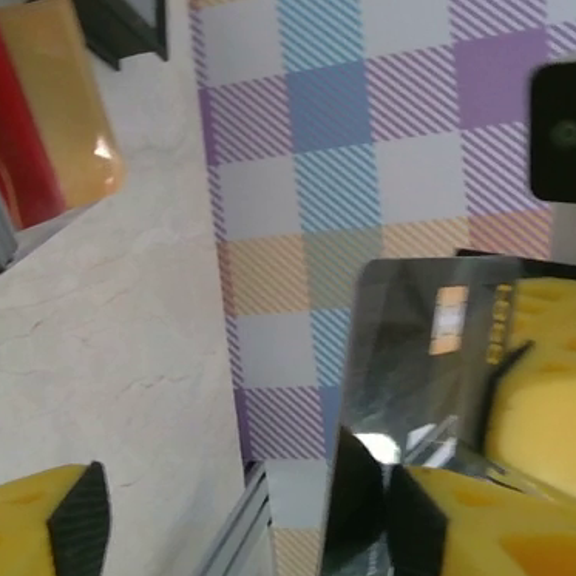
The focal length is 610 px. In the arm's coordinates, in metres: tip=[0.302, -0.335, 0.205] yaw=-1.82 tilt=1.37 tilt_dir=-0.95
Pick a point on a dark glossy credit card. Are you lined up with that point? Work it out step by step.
Dark glossy credit card: at (425, 376)
Spot straight below the gripper: left of the picture
Error right in the picture: about 0.013 m
Error up in the picture: about 0.020 m
Picture right, in the arm's axes = (cos(yaw), sin(yaw)) = (cos(-1.82), sin(-1.82)) = (-0.247, -0.969)
Picture up, in the arm's axes = (-sin(yaw), cos(yaw)) = (0.969, -0.247)
Move = error right * picture right + error up * picture up = 0.013 * (-0.247, -0.969) + 0.020 * (0.969, -0.247) = (0.016, -0.018) m
New position = tip + move = (0.302, -0.335) + (0.016, -0.018) = (0.318, -0.353) m
Distance to move = sqrt(0.016^2 + (-0.018)^2) = 0.024 m
Lined up (within 0.02 m)? 0.024 >= 0.02, so no
